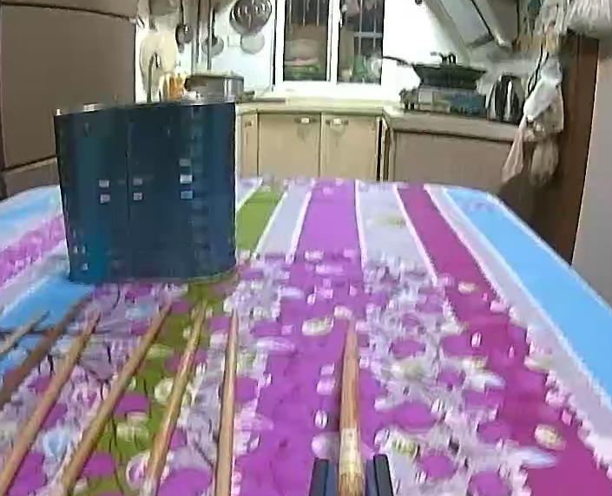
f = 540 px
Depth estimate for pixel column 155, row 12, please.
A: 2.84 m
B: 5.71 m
A
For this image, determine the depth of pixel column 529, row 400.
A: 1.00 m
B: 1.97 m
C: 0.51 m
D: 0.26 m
D
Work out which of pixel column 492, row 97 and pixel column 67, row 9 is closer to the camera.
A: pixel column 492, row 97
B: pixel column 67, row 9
B
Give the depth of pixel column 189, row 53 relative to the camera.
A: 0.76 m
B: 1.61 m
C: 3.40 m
C
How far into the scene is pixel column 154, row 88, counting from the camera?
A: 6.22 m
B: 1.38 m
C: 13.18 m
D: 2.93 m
D
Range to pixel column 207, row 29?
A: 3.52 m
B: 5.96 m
A
